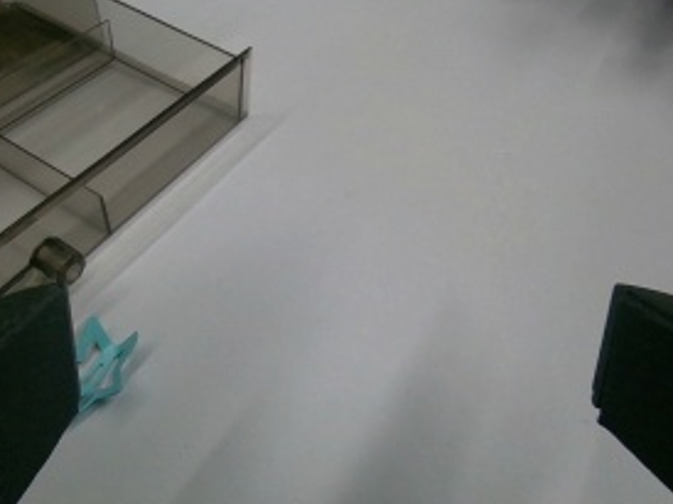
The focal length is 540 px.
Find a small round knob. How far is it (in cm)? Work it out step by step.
Pixel: (60, 261)
Edges: (36, 245), (80, 277)
Size in the image = √((80 − 36)² + (277 − 245)²) = 54 px
Real size ≈ 1.4 cm
Distance from the camera = focal length × real size / size in the image = 540 × 1.4 / 54 = 14.0 cm
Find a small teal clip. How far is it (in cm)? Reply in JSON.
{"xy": [101, 362], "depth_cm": 14.6}
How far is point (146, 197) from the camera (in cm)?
17.9
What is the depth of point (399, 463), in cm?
13.8
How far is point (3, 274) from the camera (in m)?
0.137
